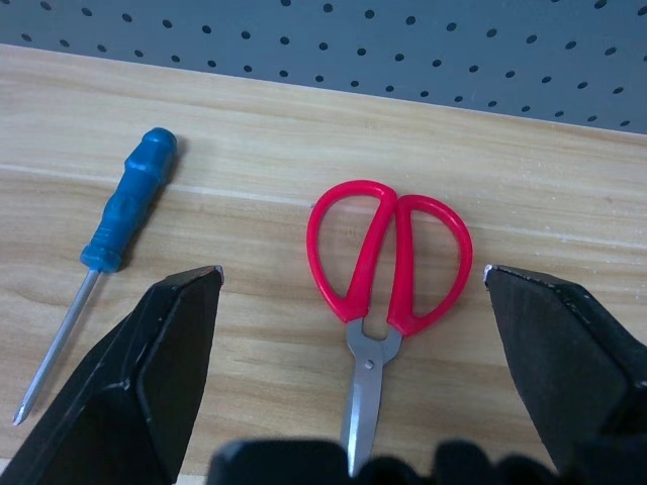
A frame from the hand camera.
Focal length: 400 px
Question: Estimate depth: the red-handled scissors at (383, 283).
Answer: 7.9 inches

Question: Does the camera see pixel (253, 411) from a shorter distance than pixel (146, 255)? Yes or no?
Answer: Yes

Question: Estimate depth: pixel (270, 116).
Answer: 9.9 inches

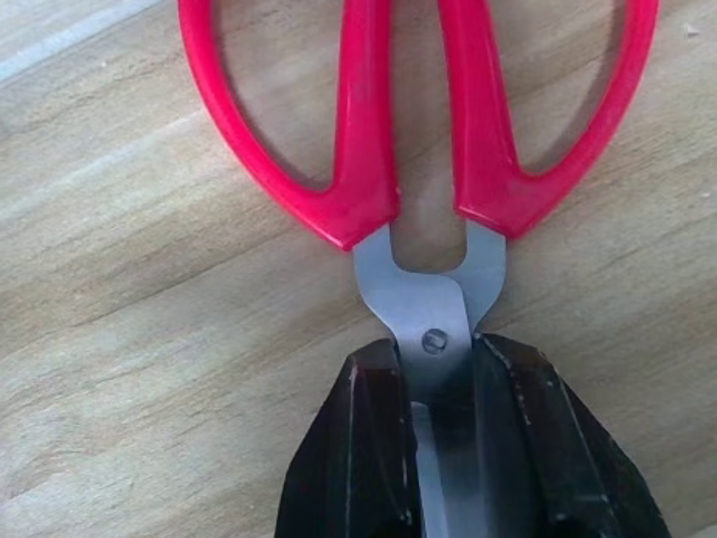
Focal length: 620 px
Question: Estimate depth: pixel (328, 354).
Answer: 4.3 inches

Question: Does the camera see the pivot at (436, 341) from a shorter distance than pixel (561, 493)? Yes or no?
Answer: No

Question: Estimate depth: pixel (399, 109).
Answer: 4.5 inches

